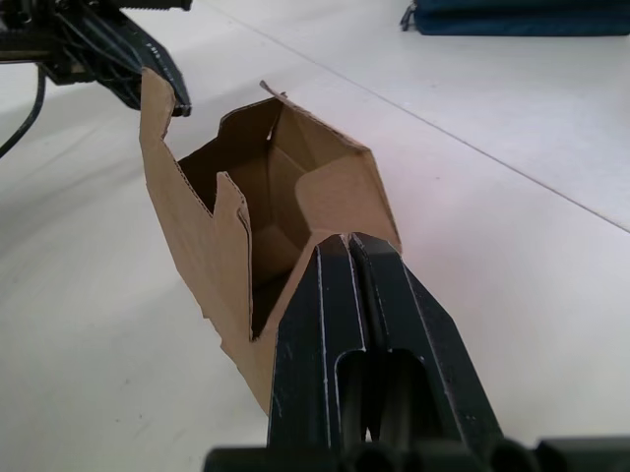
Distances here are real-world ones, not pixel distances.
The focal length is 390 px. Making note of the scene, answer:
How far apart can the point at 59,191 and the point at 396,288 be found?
0.935 feet

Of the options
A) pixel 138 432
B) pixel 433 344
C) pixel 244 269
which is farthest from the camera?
pixel 138 432

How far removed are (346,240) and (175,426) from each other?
0.12 meters

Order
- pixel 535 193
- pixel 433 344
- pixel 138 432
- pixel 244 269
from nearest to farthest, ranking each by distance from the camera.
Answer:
1. pixel 433 344
2. pixel 244 269
3. pixel 138 432
4. pixel 535 193

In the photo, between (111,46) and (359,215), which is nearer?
(359,215)

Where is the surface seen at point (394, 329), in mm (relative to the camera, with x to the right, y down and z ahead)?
(12, 15, 62)

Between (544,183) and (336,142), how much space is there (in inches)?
7.52

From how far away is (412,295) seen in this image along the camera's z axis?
0.07 metres

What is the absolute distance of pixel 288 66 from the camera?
38.2 cm

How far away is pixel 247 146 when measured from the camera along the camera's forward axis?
0.576 ft

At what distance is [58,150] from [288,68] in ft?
0.72

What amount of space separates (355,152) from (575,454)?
0.10 metres

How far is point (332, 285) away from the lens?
0.07 m

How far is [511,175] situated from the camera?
0.27 m

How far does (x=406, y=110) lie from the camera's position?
1.103 feet

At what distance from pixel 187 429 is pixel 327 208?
0.12 metres

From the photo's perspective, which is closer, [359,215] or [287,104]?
[359,215]

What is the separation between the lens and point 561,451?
5.1 centimetres

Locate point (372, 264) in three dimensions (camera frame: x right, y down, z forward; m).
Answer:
(0.011, 0.005, 0.075)

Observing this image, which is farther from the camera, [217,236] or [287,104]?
[287,104]

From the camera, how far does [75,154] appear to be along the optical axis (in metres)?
0.29

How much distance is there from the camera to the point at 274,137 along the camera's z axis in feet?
0.57

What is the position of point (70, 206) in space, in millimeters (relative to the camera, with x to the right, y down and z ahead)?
(-171, -21, 260)
